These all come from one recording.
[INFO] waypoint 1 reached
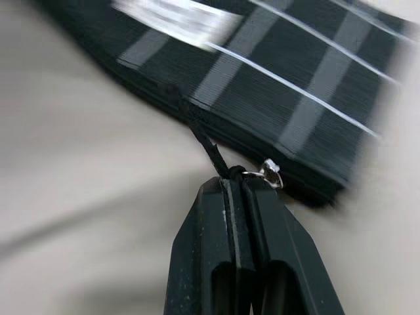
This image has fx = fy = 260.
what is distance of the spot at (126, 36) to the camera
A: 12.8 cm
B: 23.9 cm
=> A
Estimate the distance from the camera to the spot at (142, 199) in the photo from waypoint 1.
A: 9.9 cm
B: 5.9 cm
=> A
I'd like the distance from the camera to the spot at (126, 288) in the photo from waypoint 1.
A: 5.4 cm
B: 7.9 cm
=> B
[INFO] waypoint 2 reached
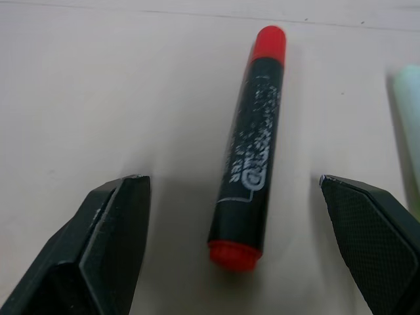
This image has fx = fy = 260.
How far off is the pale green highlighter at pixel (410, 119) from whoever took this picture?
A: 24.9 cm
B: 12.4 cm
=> B
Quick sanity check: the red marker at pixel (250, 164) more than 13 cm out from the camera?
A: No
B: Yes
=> A
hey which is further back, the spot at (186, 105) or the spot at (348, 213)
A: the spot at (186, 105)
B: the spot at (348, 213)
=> A
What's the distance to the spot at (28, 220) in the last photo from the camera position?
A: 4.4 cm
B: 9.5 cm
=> B
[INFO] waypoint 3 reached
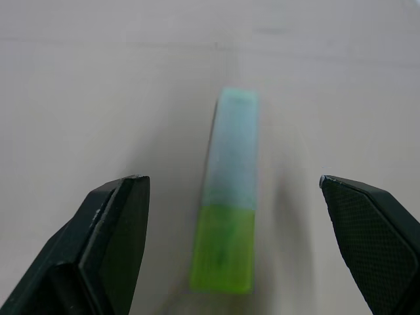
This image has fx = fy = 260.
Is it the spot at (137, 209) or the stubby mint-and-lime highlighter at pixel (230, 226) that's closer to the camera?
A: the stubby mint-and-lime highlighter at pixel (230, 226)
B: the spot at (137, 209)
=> B
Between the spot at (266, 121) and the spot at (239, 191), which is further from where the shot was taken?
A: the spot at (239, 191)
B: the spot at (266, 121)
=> B
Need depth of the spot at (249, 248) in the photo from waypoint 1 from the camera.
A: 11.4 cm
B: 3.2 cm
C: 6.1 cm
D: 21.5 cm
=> C
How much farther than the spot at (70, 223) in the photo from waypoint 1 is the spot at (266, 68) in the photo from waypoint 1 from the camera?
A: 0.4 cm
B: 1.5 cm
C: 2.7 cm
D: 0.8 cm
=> C
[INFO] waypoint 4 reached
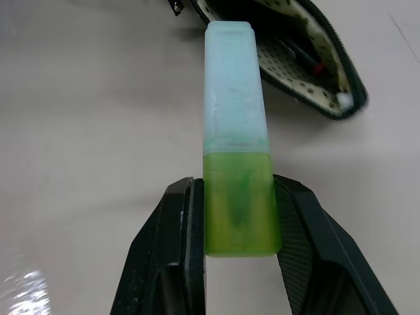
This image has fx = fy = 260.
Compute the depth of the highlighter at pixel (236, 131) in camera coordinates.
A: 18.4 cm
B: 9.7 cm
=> B
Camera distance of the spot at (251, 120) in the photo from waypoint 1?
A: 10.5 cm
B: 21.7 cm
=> A
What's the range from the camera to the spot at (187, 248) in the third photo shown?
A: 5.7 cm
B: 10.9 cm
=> B
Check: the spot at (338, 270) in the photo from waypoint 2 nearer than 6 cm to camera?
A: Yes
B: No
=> B
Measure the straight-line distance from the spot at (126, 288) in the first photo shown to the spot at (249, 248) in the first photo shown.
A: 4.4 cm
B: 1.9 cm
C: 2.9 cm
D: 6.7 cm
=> A
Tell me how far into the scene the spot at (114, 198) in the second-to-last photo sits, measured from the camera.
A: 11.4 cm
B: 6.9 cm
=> B
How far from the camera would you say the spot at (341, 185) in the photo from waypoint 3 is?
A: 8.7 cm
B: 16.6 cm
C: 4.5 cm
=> A
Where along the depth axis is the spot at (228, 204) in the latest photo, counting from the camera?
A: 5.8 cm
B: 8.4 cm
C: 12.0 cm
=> B
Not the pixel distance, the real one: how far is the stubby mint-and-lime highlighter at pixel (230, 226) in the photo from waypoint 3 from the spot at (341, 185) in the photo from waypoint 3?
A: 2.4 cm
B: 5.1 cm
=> B
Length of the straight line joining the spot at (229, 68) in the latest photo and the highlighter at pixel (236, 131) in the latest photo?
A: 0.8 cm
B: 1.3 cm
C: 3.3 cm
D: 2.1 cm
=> C
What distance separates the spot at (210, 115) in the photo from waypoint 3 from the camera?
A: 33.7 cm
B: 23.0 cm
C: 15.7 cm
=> C
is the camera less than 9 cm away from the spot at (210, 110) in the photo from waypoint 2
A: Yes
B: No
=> B
